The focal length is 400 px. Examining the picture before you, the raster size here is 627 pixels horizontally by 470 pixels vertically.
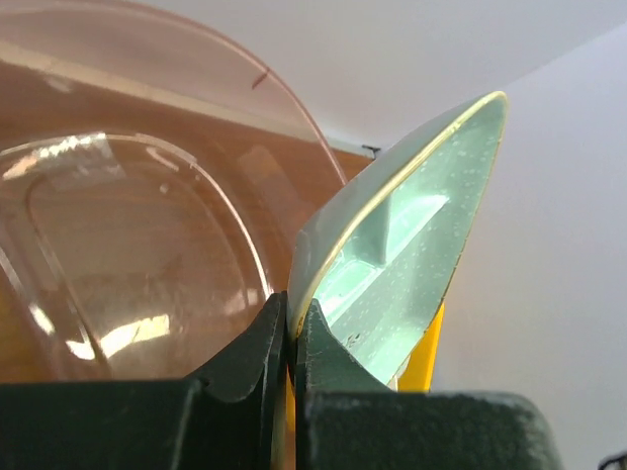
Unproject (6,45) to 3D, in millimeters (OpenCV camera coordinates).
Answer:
(-202, -124, 260)

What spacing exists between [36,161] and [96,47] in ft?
0.426

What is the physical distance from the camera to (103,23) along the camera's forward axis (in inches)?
11.73

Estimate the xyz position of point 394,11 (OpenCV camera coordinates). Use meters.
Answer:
(0.098, -0.270, 0.474)

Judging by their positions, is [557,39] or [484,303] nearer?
[557,39]

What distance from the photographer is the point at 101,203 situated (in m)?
0.405

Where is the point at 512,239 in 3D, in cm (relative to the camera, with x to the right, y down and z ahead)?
(36.2, 0.7, 71.0)

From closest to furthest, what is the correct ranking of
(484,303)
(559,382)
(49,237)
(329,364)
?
(329,364)
(49,237)
(559,382)
(484,303)

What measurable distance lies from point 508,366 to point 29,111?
795 mm

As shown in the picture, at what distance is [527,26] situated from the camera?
560 millimetres

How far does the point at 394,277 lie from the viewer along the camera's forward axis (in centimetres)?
20.8

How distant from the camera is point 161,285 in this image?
426 millimetres

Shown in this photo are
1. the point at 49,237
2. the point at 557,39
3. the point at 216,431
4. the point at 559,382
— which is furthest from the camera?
the point at 559,382

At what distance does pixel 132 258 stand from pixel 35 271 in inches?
3.40

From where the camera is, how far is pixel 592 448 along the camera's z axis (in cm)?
62.0

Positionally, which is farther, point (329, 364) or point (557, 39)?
point (557, 39)

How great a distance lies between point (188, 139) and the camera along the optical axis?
0.483 meters

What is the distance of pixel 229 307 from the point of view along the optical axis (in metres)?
0.478

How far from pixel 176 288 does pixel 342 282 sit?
31.3cm

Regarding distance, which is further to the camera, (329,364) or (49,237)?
(49,237)

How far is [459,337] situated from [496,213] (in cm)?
25.0

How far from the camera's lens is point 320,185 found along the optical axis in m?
0.467

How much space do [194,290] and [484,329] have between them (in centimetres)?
55.5
